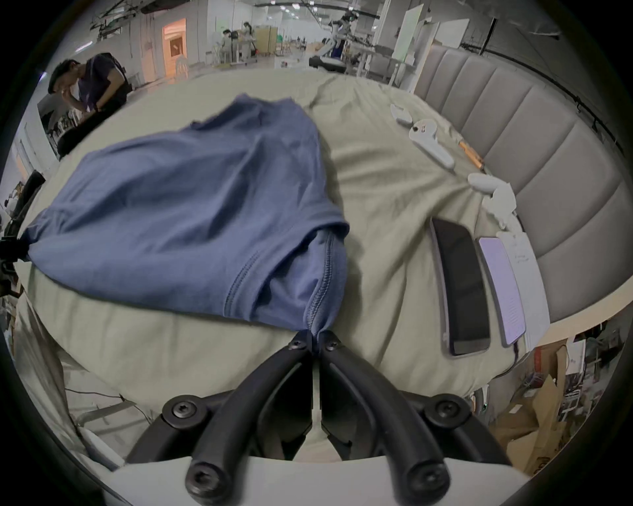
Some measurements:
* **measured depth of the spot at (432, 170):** 0.267 m
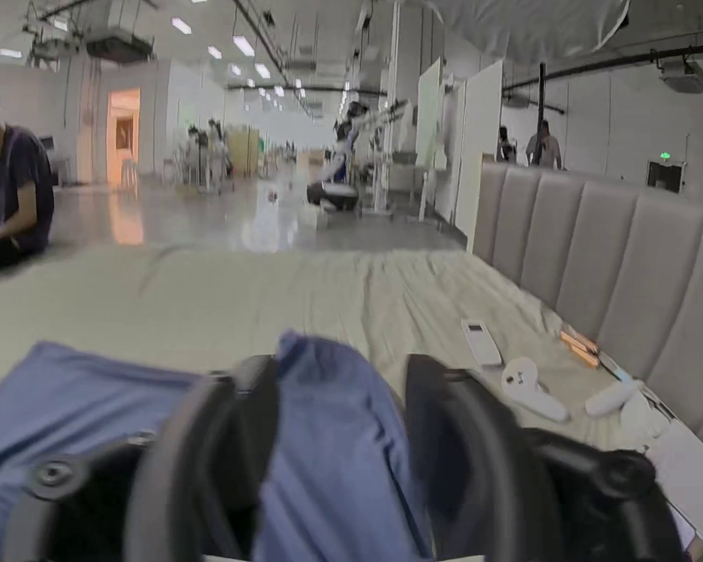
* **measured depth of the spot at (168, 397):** 0.377 m
